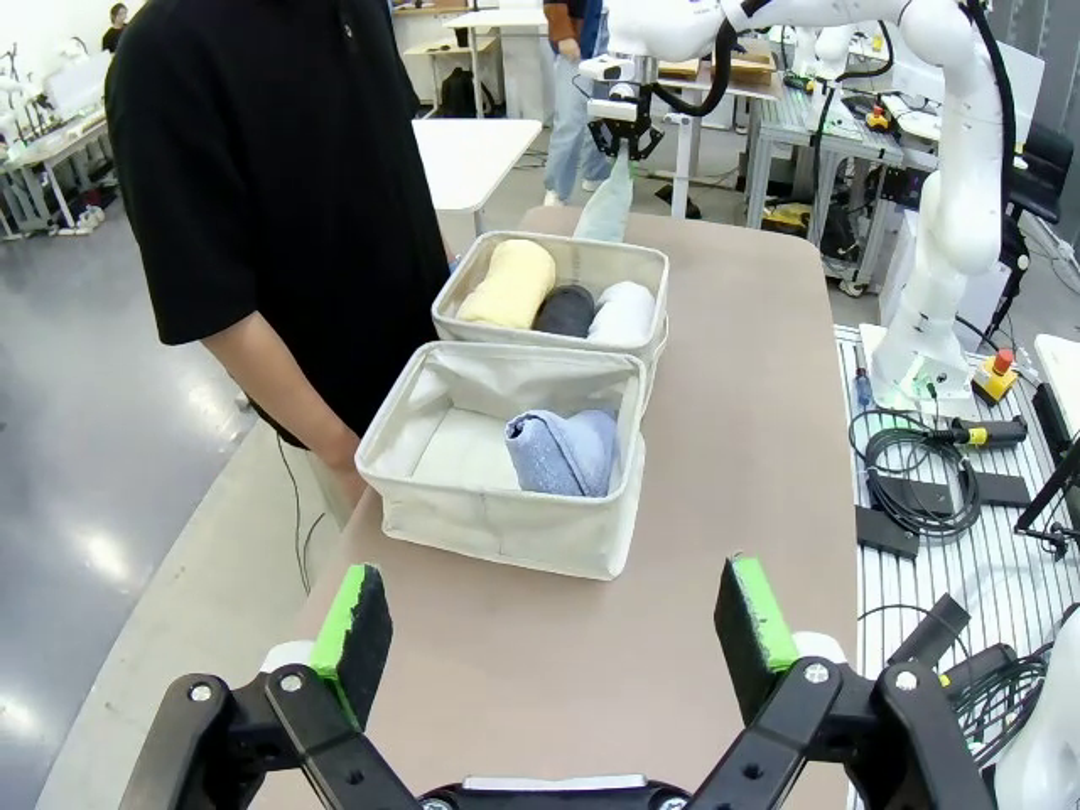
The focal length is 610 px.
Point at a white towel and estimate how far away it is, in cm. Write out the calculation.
Location: (621, 313)
Edge pixels: (600, 309), (652, 323)
Apparent span = √((652 − 600)² + (323 − 309)²) = 54 px
Physical span ≈ 7.3 cm
Depth = focal length × physical span / apparent span = 610 × 7.3 / 54 = 82.5 cm
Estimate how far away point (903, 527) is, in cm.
79.7
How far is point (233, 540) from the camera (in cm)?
171.8
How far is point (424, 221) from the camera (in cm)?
82.0
